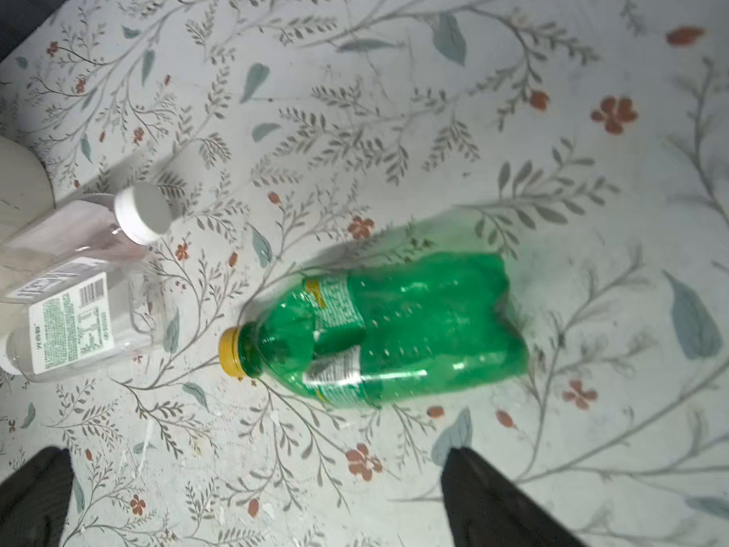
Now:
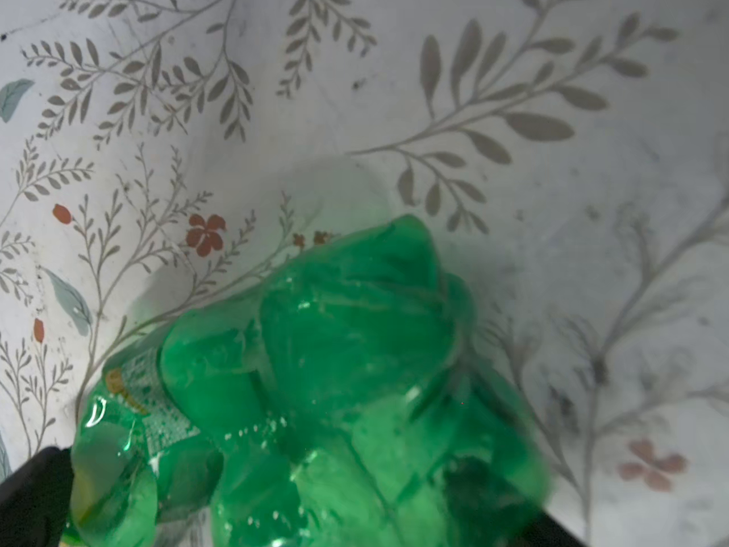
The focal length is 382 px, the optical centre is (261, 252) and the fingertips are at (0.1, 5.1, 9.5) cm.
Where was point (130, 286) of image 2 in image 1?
[304, 246]
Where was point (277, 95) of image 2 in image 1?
[421, 168]
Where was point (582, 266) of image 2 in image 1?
[561, 285]
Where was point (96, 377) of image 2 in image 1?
[268, 292]
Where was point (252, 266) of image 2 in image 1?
[383, 250]
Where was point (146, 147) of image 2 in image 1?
[339, 175]
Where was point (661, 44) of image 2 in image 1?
[612, 193]
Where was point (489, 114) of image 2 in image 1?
[528, 203]
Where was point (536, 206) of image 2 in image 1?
[543, 252]
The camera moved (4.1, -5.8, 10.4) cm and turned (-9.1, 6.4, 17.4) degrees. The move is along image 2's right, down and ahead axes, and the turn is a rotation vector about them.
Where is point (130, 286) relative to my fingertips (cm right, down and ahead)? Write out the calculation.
Match in image 1: (304, 246)
Lens distortion: small
Without the rotation = (304, 246) rotated by (9.1, -6.4, -17.4) degrees = (249, 179)
Parallax in x = 249 - 130 = 119 px
Pixels from centre = 249 - 261 = -12 px
Depth = (focal length * move right - pixels from centre * move ahead) / parallax = (382 * 4.1 - (-12) * 10.4) / 119 = (1566.2 - (-124.8)) / 119 = 1691 / 119 = 14.2 cm
Right of the camera = (x - centre x) * depth / focal length = (130 - 261) * 14.2 / 382 = -4.9 cm
Down from the camera = (y - centre y) * depth / focal length = (286 - 252) * 14.2 / 382 = 1.3 cm
From the fingertips = (right, down, depth) - fingertips = (-4.9, 1.3, 14.2) - (0.1, 5.1, 9.5) = (-5.0, -3.8, 4.7) cm
Would the fingertips close on that exact spot? no
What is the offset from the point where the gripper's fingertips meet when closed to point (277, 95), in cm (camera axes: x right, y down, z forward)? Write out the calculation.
Match in image 1: (421, 168)
Lens distortion: small, but non-square pixels can throw off triangulation
Depth by eye ≈ 11.2 cm
Right of the camera ≈ 0.5 cm
Down from the camera ≈ -4.3 cm
From the fingertips = (right, down, depth) - fingertips = (0.5, -4.3, 11.2) - (0.1, 5.1, 9.5) = (0.4, -9.4, 1.7) cm
Would the fingertips close on that exact spot? no
